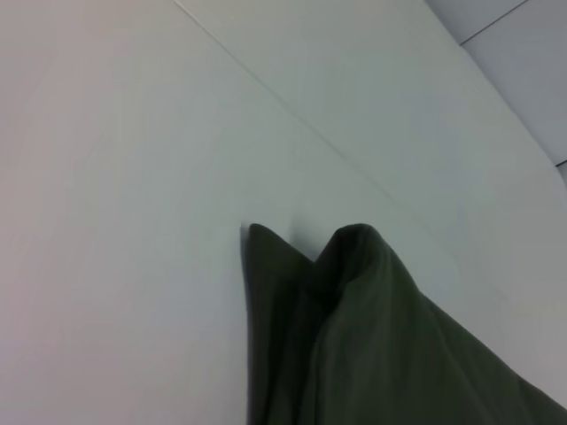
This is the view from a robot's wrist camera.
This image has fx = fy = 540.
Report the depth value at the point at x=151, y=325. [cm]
19.3

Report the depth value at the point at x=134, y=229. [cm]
20.7

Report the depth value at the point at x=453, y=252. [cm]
45.9

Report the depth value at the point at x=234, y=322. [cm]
22.4

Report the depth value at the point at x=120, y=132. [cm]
22.6

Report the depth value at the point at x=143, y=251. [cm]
20.6

